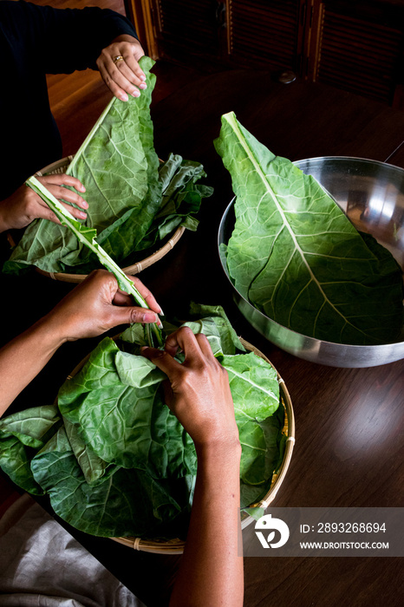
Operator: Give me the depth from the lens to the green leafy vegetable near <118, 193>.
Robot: 115.5 centimetres, roughly.
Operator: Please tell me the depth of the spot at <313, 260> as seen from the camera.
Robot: Roughly 109.4 centimetres.
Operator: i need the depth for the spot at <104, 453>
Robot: The camera is 88.4 centimetres from the spot at <104, 453>.
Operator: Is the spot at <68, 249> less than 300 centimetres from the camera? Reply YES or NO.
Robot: YES
